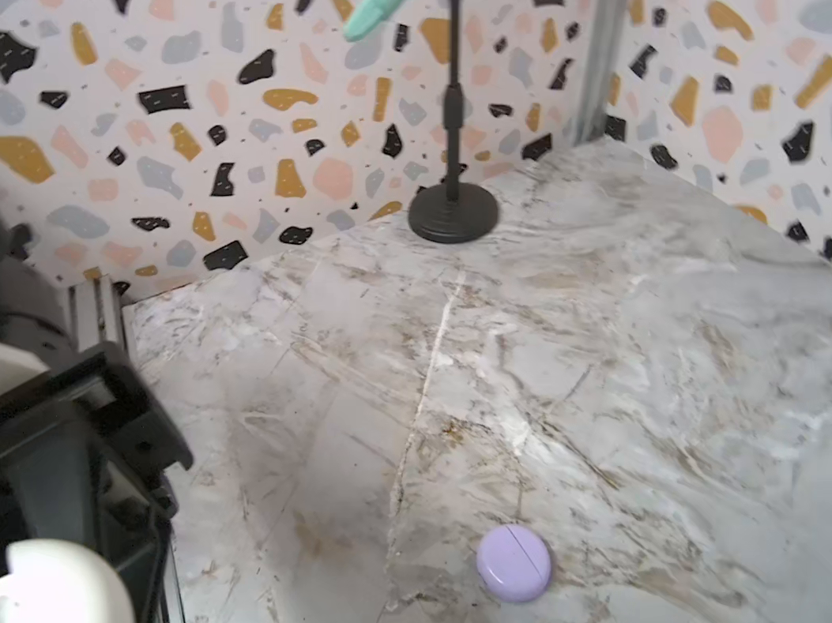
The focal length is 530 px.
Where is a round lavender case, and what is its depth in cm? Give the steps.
Position in the image: (510, 553)
Edges: (477, 563), (550, 563)
Span in pixels = 550 - 477 = 73 px
Actual span ≈ 4.9 cm
Depth = focal length * actual span / span in pixels = 530 * 4.9 / 73 = 35.6 cm
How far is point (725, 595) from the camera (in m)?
0.354
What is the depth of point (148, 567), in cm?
18.2
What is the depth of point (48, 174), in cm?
58.0
